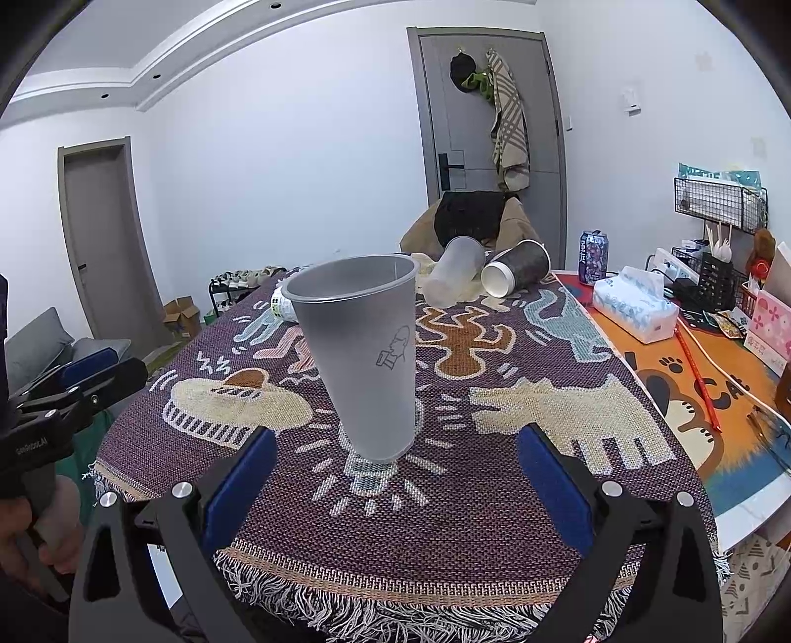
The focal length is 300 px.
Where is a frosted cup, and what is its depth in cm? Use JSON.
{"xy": [352, 306], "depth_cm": 15.6}
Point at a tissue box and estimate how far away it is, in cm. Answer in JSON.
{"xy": [633, 300], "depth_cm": 34.8}
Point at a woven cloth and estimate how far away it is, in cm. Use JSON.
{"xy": [440, 543], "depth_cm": 16.6}
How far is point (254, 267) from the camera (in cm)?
210.1
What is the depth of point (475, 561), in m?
0.150
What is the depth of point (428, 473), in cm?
22.2
